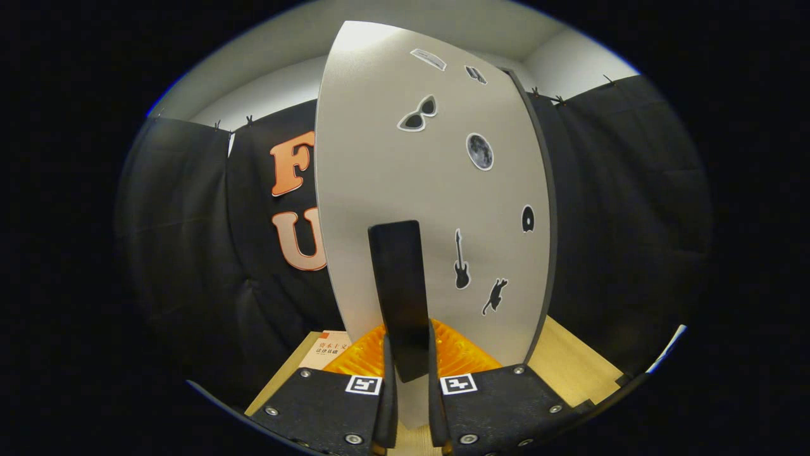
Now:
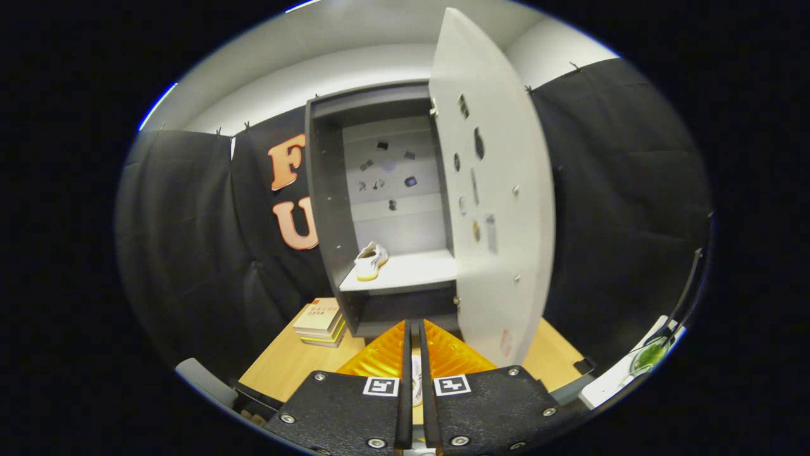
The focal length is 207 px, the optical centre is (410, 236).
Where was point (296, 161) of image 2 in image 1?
[303, 162]
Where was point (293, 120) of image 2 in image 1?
[302, 115]
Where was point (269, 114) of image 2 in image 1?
[276, 108]
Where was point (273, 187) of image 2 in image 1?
[274, 193]
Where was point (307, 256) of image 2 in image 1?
[313, 279]
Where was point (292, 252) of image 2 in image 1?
[295, 272]
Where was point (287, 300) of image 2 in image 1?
[289, 327]
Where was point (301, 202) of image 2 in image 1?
[307, 214]
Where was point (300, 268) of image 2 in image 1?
[304, 293]
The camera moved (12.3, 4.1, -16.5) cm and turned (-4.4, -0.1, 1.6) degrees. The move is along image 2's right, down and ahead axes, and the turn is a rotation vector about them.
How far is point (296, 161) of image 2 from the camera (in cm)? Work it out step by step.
In image 1: (303, 162)
Lens distortion: too large to triangulate
Estimated depth ~ 90.0 cm
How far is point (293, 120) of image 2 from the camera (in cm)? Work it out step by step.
In image 1: (302, 115)
Lens distortion: too large to triangulate
Estimated depth ~ 84.4 cm
